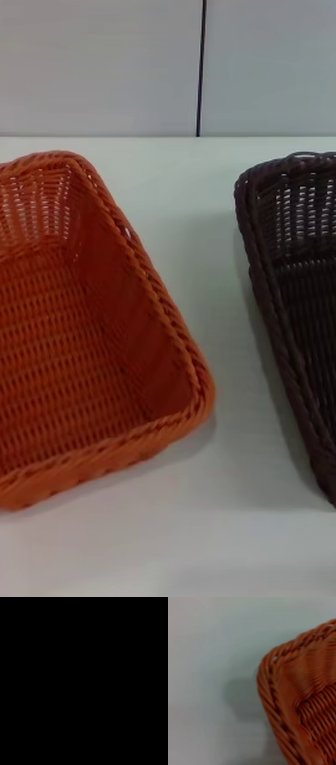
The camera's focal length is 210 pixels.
- camera to the spot at pixel 230,604 distance pls
[centimetres] Reply in plain English.
- Around 35.9 cm.
- camera to the spot at pixel 312,615 distance pls
[centimetres] Reply in plain English.
- Around 34.7 cm.
- camera to the spot at pixel 170,639 distance pls
[centimetres] Reply in plain English.
- Around 33.6 cm.
- camera to the spot at pixel 246,676 distance pls
[centimetres] Reply in plain English.
- Around 30.8 cm.
- camera to the spot at pixel 211,660 distance pls
[centimetres] Reply in plain English.
- Around 32.0 cm.
